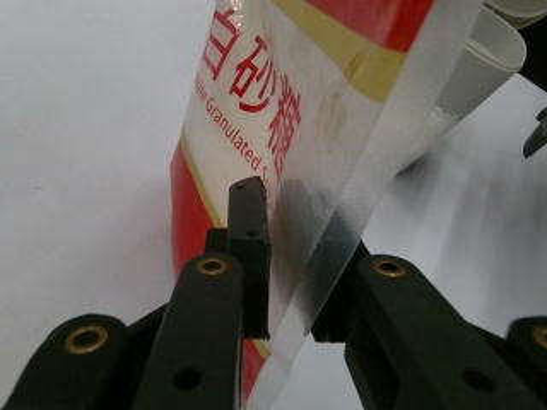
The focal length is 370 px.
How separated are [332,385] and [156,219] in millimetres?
123

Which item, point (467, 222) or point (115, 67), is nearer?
point (115, 67)

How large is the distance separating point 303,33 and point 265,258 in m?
0.050

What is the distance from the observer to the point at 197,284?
67 millimetres

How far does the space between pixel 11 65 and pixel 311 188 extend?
0.224 metres

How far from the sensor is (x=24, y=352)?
0.457 ft

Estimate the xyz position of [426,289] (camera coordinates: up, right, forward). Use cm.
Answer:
(-1.5, 2.7, 6.9)

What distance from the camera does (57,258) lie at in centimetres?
16.2

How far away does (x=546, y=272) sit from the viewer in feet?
1.004

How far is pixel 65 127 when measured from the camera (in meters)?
0.200

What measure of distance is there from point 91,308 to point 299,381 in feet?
0.340

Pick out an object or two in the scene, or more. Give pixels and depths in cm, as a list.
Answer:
- bag [288, 103]: 9.1 cm

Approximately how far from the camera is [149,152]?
0.703ft

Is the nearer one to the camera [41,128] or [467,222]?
[41,128]

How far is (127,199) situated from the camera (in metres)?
0.193

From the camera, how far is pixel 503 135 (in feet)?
1.302

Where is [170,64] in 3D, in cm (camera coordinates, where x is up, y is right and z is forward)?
(10.2, -7.5, 26.1)

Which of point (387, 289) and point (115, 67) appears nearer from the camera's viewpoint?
point (387, 289)
